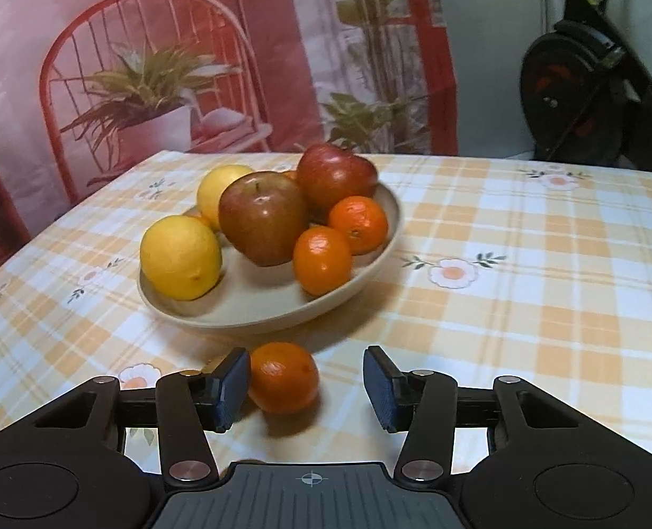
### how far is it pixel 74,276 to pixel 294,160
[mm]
282

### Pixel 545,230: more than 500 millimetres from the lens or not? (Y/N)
N

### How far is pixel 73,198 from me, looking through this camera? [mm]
635

